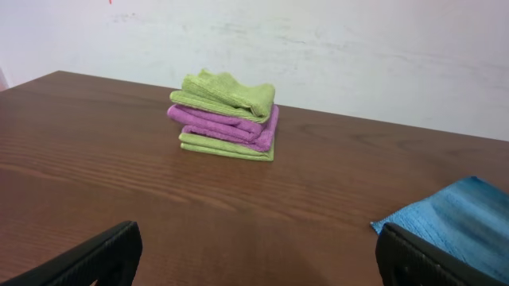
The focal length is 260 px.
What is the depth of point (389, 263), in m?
0.085
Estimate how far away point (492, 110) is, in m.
0.598
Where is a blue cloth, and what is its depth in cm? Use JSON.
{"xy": [458, 218], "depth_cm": 35.8}
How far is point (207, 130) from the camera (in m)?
0.404
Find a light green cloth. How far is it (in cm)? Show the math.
Pixel: (212, 94)
Opposite edges: (183, 83), (271, 105)
Size in the image = sqrt((271 - 183)^2 + (105 - 83)^2) = 91 px
Real size ≈ 14.3 cm
Depth = focal length * real size / size in the image = 260 * 14.3 / 91 = 40.9 cm
